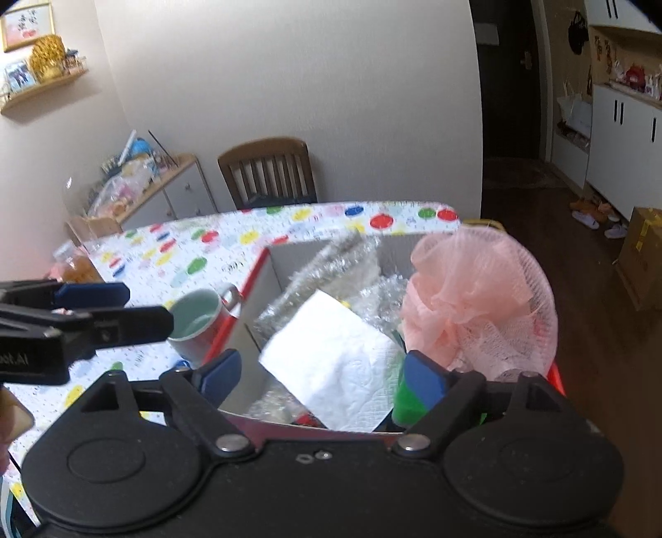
Q: Which is further off, point (77, 390) or point (560, 246)?
A: point (560, 246)
Q: Is point (202, 137) less than 51 cm from the camera?
A: no
Q: how far is point (202, 137) from point (83, 170) in real life
Give it in centimeters. Leave out the unit.
A: 56.0
Q: Estimate the true distance between point (474, 512) and point (229, 97). Give it in centimeters. Leave out the unit.
A: 136.2
Q: Is point (83, 170) less than 50 cm out from the lens?
A: no
Q: If I'm looking through this camera, how far away is point (229, 97)? Give it in centimeters. Leave out the unit.
A: 105.6
Q: Please compare point (506, 56) and point (474, 512) and say which is nearer to the camera.
A: point (474, 512)
